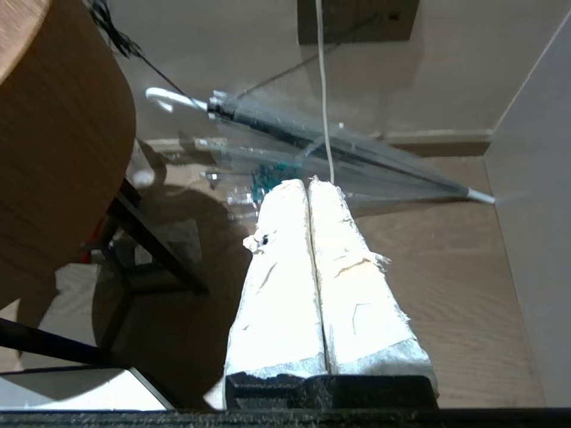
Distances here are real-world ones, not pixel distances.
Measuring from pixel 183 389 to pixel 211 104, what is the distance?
53.8cm

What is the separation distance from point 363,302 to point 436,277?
771 mm

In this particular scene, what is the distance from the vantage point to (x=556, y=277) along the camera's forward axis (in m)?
0.630

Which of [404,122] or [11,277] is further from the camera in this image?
[404,122]

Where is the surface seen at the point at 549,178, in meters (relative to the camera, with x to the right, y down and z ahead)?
(0.431, -0.058, 0.631)

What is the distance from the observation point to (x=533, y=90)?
66.2 centimetres

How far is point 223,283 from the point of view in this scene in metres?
0.792

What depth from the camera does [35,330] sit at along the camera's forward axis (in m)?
0.500

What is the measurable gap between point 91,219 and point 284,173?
453mm

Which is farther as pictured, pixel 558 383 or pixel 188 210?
pixel 188 210

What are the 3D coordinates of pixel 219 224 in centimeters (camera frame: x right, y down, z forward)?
(-15.2, 2.5, 85.7)

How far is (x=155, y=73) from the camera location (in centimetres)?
67.4

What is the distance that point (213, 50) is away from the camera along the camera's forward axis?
2.063 feet

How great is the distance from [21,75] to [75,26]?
0.254 ft

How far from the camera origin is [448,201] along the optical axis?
2.764 feet

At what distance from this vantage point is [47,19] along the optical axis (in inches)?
10.18

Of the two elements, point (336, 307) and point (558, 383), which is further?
point (558, 383)
